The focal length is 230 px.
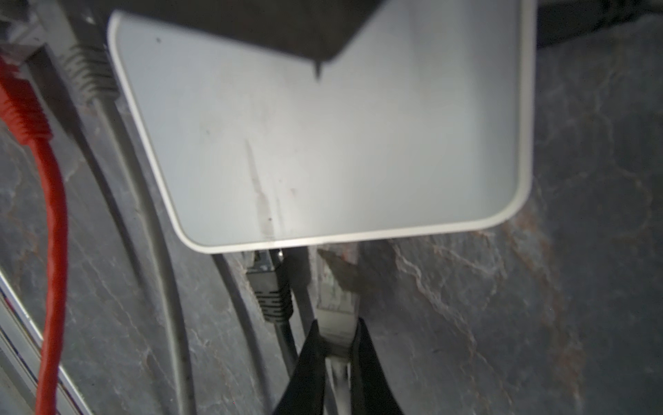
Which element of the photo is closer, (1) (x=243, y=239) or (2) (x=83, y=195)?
(1) (x=243, y=239)

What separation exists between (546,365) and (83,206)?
0.215 m

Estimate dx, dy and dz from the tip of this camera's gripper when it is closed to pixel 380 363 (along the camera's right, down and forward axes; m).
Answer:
(0.021, 0.018, 0.010)

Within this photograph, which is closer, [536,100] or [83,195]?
[536,100]

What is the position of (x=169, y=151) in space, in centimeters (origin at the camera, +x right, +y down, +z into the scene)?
(-5.0, -1.4, 7.1)

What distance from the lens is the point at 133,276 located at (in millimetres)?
122

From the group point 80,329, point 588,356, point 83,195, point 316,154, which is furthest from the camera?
point 80,329

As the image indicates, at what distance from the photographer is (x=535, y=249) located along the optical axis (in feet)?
0.255

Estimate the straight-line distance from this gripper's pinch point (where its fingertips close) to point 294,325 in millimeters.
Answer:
23

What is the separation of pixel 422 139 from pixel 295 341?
4.04 inches

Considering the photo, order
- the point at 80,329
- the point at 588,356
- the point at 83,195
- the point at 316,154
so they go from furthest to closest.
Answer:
1. the point at 80,329
2. the point at 83,195
3. the point at 588,356
4. the point at 316,154

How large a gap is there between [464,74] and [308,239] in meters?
0.054

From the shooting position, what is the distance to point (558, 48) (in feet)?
0.206

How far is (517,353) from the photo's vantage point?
9.0 cm

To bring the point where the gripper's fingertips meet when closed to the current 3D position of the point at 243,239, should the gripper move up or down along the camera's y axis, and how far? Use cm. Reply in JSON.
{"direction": "up", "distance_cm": 3.9}

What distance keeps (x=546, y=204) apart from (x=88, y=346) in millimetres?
253

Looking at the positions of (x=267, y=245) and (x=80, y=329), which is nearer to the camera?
(x=267, y=245)

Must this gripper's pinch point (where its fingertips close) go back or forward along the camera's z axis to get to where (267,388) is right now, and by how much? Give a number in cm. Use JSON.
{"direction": "forward", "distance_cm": 3.0}

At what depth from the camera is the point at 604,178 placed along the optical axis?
6.9cm

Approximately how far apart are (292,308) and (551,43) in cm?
11.6

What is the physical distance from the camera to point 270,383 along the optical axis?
123 millimetres

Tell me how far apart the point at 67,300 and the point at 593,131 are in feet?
0.848

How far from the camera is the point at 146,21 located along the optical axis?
0.061 meters

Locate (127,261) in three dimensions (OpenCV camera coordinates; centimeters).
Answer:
(-10.8, 3.0, 12.0)

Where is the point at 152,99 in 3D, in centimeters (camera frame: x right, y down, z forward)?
(-5.3, -2.7, 6.7)

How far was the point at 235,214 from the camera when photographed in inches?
2.82

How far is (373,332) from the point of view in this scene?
100 mm
